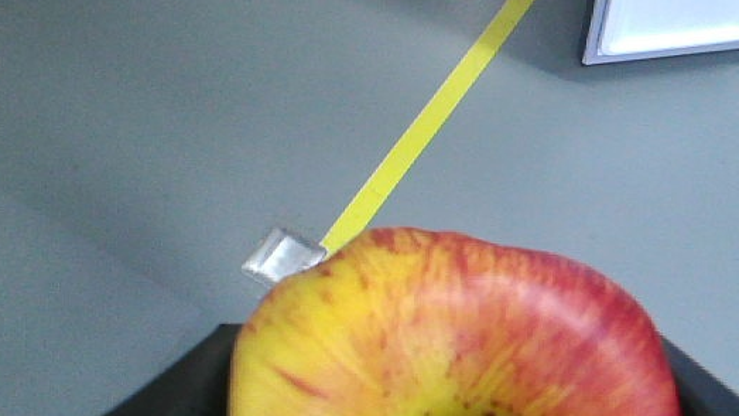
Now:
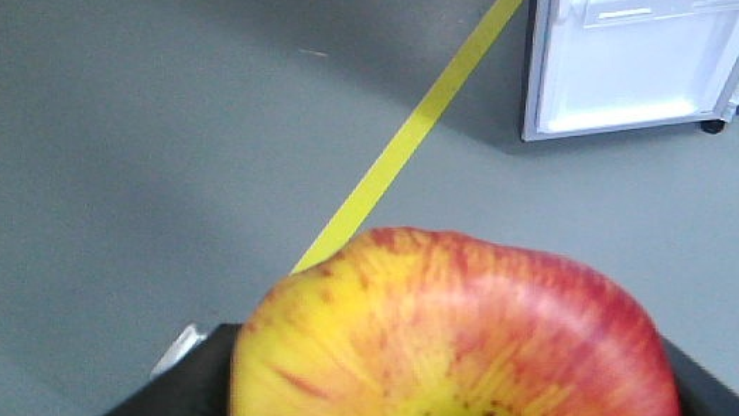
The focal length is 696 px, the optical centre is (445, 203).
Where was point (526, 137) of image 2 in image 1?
[586, 61]
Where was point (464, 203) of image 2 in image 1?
[526, 122]
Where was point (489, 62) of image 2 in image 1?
out of view
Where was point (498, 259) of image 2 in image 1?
moved
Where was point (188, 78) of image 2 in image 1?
[260, 10]
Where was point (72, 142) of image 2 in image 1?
[155, 65]
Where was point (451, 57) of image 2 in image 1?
out of view
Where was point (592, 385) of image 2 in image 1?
moved
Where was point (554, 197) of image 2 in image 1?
[612, 117]
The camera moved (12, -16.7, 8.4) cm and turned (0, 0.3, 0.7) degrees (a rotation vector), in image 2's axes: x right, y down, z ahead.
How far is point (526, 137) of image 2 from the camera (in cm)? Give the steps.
Match in image 1: (586, 61)
Lens distortion: small
Without the rotation = (586, 61) rotated by (0, -0.3, -0.7) degrees = (580, 59)
Disparity in y = 59 - 137 = -78 px
Pixels from centre = 59 - 203 = -144 px
Depth = (focal length * move down - pixels from centre * move ahead) / disparity = (696 * (-16.7) - (-144) * 8.4) / (-78) = (-11623.2 - (-1209.6)) / (-78) = -10413.6 / (-78) = 133.5 cm
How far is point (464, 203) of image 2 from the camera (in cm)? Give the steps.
Match in image 1: (526, 122)
Lens distortion: small
Without the rotation = (526, 122) rotated by (0, -0.3, -0.7) degrees = (521, 121)
Disparity in y = 121 - 203 = -82 px
Pixels from centre = 121 - 203 = -82 px
Depth = (focal length * move down - pixels from centre * move ahead) / disparity = (696 * (-16.7) - (-82) * 8.4) / (-82) = (-11623.2 - (-688.8)) / (-82) = -10934.4 / (-82) = 133.3 cm
